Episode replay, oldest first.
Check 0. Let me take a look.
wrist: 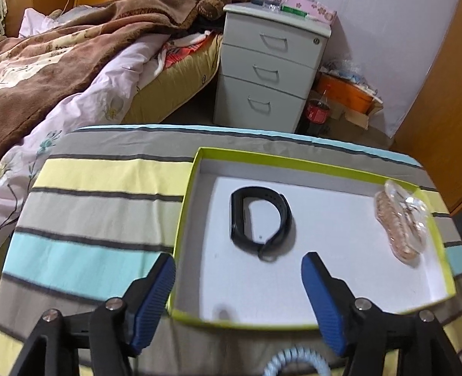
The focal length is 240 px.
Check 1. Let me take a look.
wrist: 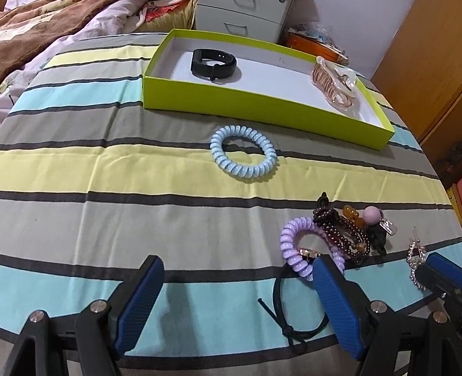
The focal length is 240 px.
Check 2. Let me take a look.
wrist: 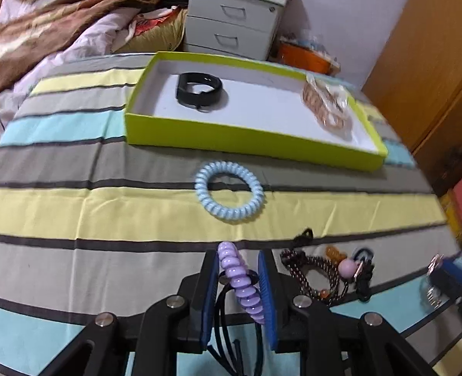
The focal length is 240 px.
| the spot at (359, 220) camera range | 200 mm |
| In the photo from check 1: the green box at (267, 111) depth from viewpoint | 206 mm |
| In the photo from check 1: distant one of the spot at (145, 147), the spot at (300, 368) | the spot at (145, 147) |
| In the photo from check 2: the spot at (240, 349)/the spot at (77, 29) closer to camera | the spot at (240, 349) |
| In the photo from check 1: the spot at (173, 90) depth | 185 mm |
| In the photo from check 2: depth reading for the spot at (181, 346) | 62 mm |
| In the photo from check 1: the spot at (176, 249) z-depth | 137 mm |
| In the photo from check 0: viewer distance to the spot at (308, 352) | 134 mm |
